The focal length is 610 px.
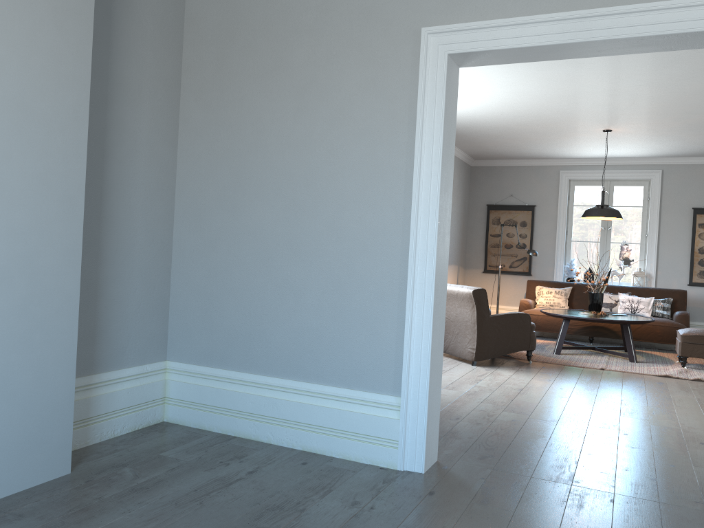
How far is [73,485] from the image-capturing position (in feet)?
8.61

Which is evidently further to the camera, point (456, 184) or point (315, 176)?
point (456, 184)

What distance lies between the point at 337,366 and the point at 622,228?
7468 millimetres

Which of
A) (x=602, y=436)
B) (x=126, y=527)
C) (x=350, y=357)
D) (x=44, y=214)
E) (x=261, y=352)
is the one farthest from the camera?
(x=602, y=436)

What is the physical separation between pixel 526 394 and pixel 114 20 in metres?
3.97

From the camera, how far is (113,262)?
10.8 feet

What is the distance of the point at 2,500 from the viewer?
2.44 m

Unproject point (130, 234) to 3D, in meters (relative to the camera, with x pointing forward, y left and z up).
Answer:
(3.39, 1.23, 0.14)

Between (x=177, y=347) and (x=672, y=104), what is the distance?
5.33m

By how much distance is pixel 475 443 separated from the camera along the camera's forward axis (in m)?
3.56

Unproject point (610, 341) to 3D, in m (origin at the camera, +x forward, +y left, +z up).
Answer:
(8.90, -3.77, -1.19)

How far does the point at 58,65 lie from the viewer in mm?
2589

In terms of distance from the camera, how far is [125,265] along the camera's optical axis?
11.0 feet

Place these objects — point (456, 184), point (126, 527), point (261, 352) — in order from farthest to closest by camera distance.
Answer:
1. point (456, 184)
2. point (261, 352)
3. point (126, 527)

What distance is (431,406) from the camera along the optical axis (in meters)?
3.06

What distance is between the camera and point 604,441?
3.73 metres

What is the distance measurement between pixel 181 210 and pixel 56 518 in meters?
1.87

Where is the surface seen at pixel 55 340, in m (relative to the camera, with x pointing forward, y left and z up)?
(2.65, 1.29, -0.35)

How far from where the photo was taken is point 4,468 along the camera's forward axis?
2.46m

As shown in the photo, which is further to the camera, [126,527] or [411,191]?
[411,191]

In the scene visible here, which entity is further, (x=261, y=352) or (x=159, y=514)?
(x=261, y=352)

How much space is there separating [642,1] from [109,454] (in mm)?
3255

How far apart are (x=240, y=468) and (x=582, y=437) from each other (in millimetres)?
2156
